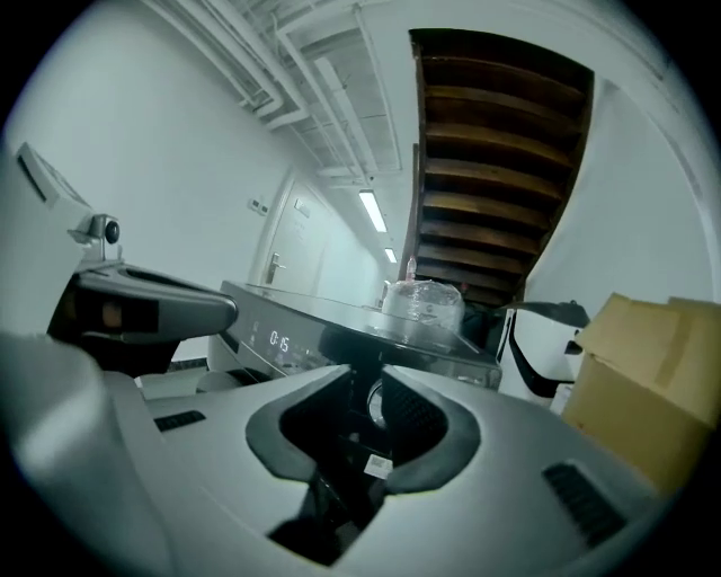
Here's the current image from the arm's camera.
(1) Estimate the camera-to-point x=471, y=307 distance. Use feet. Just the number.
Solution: 5.0
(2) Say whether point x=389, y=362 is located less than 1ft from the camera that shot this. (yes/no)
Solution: Yes
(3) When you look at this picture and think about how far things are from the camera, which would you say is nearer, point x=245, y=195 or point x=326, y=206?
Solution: point x=245, y=195
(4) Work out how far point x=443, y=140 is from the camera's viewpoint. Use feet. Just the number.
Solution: 3.0
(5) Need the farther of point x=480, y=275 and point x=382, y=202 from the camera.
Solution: point x=382, y=202
